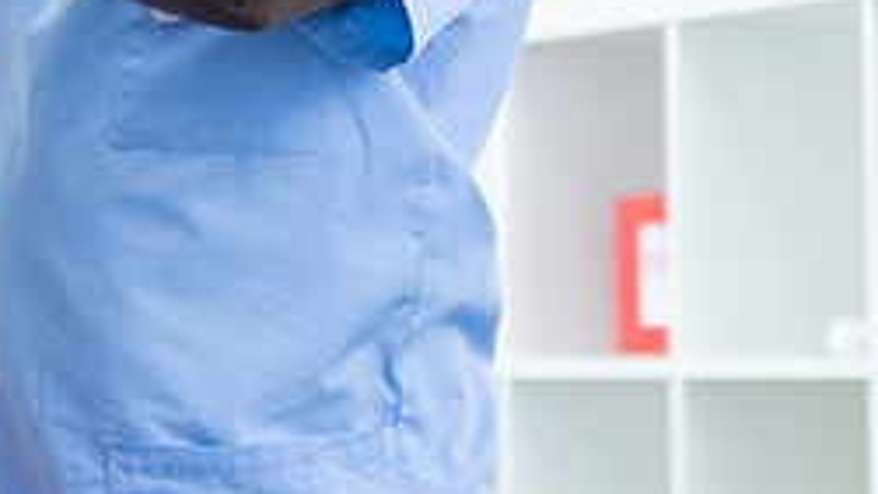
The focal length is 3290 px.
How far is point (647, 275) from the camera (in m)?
3.07
